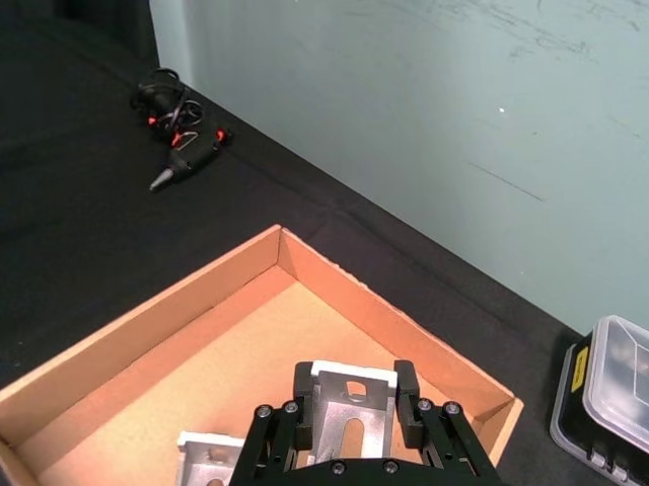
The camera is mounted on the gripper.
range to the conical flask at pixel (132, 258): no conical flask in this image
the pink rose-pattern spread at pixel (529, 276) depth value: no pink rose-pattern spread in this image
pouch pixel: no pouch in view
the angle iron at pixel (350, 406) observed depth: 170mm
